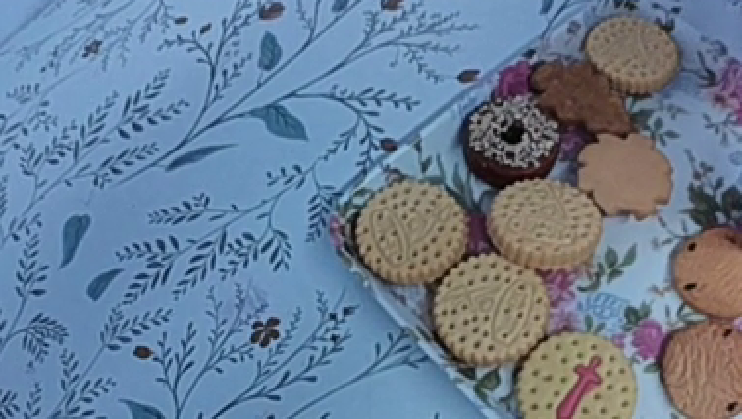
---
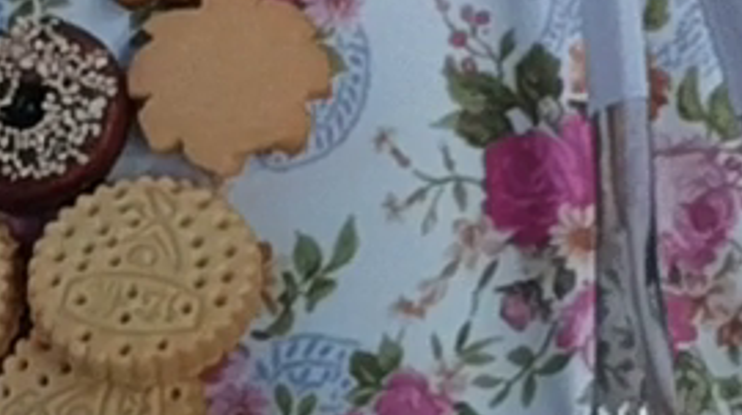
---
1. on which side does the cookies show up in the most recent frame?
left
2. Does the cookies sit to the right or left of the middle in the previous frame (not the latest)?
right
